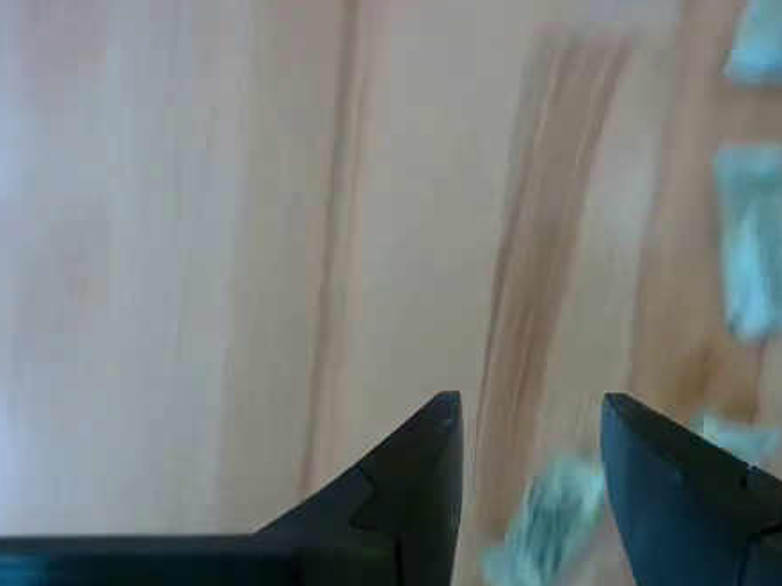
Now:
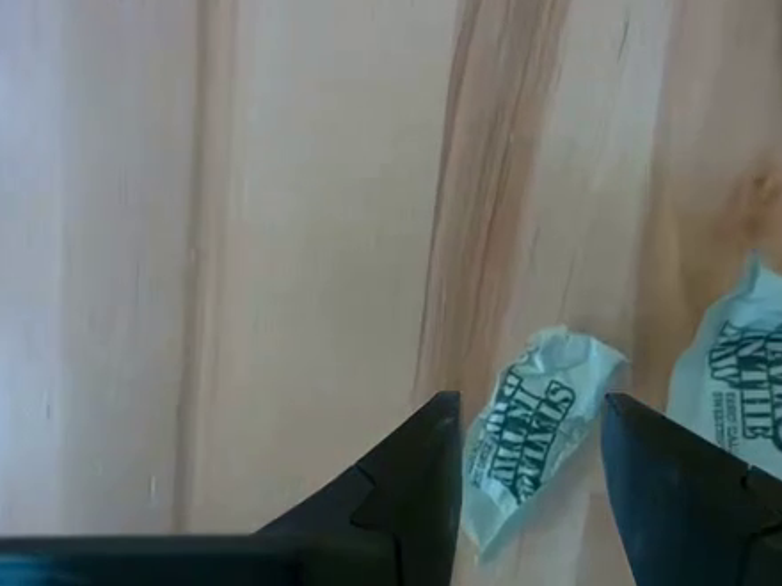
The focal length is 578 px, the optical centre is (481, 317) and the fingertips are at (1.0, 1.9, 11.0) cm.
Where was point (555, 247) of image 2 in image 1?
[568, 395]
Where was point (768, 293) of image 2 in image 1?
[713, 431]
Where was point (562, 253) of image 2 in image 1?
[573, 399]
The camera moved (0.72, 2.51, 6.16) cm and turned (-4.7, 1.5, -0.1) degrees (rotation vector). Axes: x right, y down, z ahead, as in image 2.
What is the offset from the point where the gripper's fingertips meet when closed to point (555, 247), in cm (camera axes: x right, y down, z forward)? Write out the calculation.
In image 1: (568, 395)
Lens distortion: small
Without the rotation = (568, 395) rotated by (4.7, -1.5, 0.1) degrees = (552, 347)
Disparity in y = 347 − 247 = 100 px
Pixels from centre = 347 − 317 = 30 px
Depth = (focal length × move down − pixels from centre × move ahead) / disparity = (578 × 2.51 − 30 × 6.16) / 100 = (1450.78 − 184.8) / 100 = 1265.98 / 100 = 12.7 cm
Right of the camera = (x − centre x) × depth / focal length = (555 − 481) × 12.7 / 578 = 1.6 cm
Down from the camera = (y − centre y) × depth / focal length = (247 − 317) × 12.7 / 578 = -1.5 cm
Offset = (right, down, depth) − fingertips = (1.6, -1.5, 12.7) − (1.0, 1.9, 11.0) = (0.6, -3.4, 1.7) cm
Between the fingers? no
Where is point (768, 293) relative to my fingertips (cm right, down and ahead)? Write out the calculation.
In image 1: (713, 431)
Lens distortion: small
Without the rotation = (713, 431) rotated by (4.7, -1.5, 0.1) degrees = (693, 382)
Disparity in y = 382 − 293 = 89 px
Pixels from centre = 382 − 317 = 65 px
Depth = (focal length × move down − pixels from centre × move ahead) / disparity = (578 × 2.51 − 65 × 6.16) / 89 = (1450.78 − 400.4) / 89 = 1050.38 / 89 = 11.8 cm
Right of the camera = (x − centre x) × depth / focal length = (768 − 481) × 11.8 / 578 = 5.9 cm
Down from the camera = (y − centre y) × depth / focal length = (293 − 317) × 11.8 / 578 = -0.5 cm
Offset = (right, down, depth) − fingertips = (5.9, -0.5, 11.8) − (1.0, 1.9, 11.0) = (4.9, -2.4, 0.8) cm
Between the fingers? no
